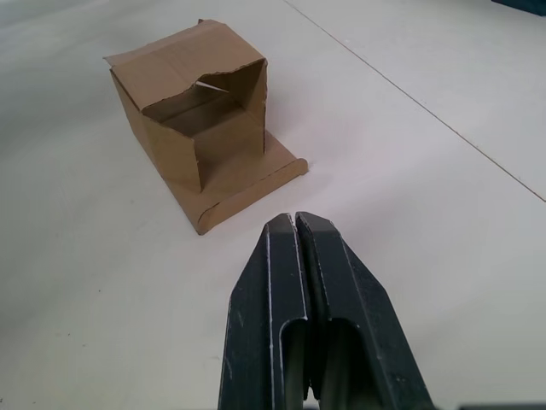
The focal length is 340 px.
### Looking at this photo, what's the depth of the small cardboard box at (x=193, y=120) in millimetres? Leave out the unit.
303

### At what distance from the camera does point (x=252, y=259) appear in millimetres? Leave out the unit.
74

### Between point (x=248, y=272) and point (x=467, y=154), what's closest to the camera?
point (x=248, y=272)

